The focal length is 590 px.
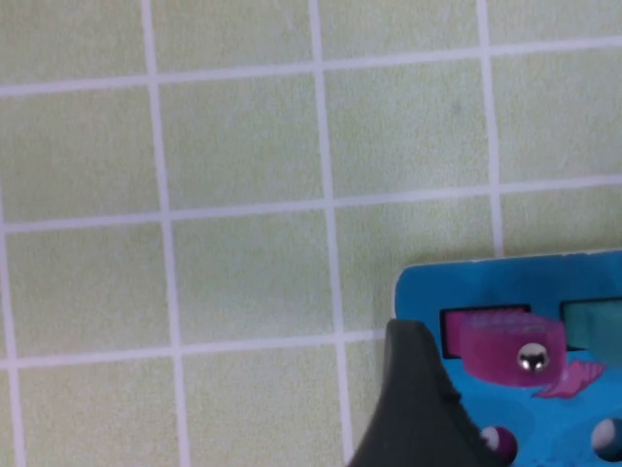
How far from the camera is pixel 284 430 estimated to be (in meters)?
0.168

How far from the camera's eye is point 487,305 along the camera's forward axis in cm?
16.1

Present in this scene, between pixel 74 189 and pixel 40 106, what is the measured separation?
26mm

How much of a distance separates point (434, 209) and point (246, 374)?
7.1 centimetres

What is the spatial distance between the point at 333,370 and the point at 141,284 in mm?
60

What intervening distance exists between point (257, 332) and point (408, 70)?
86 millimetres

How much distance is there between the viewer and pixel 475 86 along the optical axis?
16.8 centimetres

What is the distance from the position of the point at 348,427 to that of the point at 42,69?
135 millimetres

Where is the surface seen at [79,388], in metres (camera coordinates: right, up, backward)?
(-0.066, -0.043, -0.170)

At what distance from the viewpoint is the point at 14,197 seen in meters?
0.172

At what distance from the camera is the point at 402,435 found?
0.231 feet

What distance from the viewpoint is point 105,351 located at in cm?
17.0

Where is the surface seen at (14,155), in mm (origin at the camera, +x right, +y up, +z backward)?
(-86, 24, -172)

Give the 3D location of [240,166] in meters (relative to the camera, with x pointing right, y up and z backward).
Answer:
(-0.021, 0.021, -0.170)

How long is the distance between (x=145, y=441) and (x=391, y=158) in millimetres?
107

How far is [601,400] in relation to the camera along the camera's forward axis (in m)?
0.162

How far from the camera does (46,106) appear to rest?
0.172m

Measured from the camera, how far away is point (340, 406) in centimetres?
16.7
